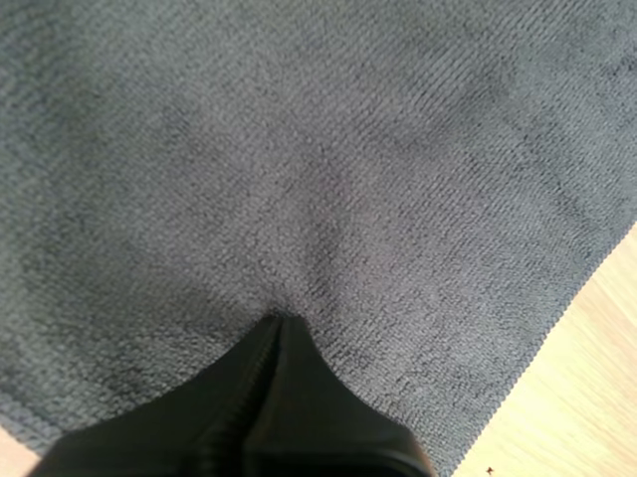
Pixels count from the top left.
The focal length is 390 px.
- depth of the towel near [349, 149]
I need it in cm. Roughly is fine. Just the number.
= 12
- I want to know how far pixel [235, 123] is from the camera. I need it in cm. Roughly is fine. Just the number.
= 11
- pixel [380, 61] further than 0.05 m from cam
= Yep
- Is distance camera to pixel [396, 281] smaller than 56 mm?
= Nope
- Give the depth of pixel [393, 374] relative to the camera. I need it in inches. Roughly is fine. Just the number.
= 5
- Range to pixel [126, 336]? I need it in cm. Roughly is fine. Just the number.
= 10
